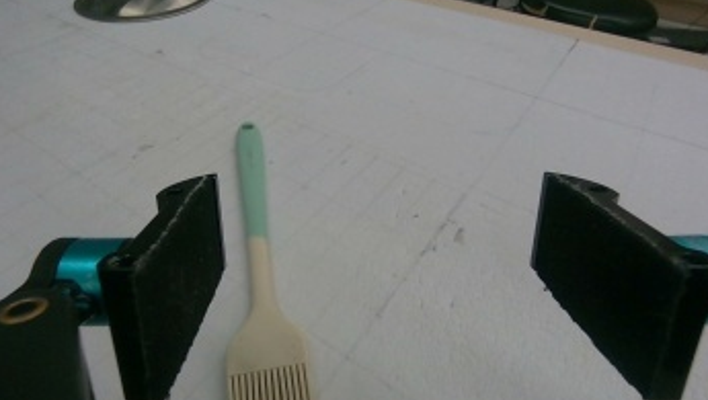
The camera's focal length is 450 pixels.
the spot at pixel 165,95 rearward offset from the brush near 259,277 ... 0.119m
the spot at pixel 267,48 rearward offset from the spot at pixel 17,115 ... 0.087m
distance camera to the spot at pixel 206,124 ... 0.300m
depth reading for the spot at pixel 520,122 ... 0.313m
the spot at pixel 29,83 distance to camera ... 0.336m
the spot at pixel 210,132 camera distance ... 0.293m
